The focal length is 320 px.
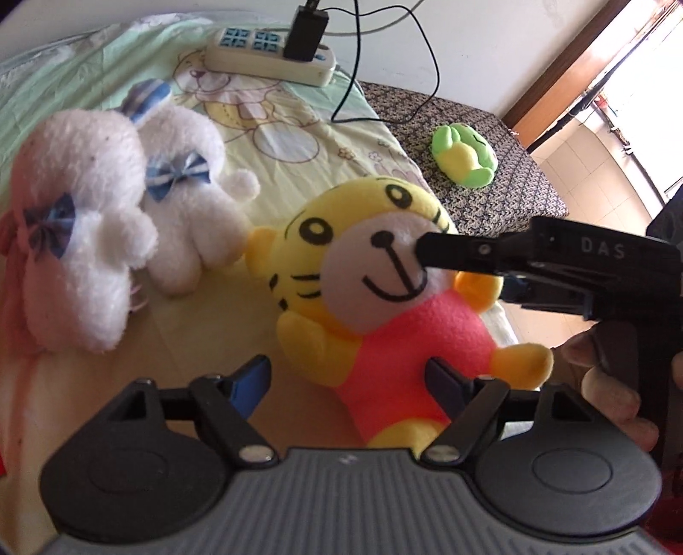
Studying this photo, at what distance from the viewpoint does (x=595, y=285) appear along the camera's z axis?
0.115 m

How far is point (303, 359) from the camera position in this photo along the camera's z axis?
0.496ft

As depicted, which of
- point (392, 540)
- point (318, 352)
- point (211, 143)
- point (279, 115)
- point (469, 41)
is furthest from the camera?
point (469, 41)

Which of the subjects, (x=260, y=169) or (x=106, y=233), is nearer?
(x=106, y=233)

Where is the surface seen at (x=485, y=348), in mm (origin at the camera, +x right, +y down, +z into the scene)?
(68, 32, 149)

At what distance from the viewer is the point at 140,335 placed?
156mm

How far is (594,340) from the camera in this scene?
5.31 inches

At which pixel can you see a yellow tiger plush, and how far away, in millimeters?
[376,295], 150 millimeters

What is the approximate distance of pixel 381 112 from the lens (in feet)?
2.073

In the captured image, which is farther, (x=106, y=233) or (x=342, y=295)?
(x=342, y=295)

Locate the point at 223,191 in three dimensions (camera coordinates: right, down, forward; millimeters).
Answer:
(-83, -60, 188)

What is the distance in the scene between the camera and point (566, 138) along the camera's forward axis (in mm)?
1783

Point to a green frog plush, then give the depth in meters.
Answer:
(463, 154), 0.566 meters

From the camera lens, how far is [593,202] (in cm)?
179.5

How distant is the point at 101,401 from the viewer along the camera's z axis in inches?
5.06

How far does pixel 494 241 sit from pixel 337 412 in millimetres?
135

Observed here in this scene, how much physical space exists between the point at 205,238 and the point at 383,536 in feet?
0.568

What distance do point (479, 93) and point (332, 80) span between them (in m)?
0.777

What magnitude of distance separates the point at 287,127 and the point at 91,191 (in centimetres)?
23.4
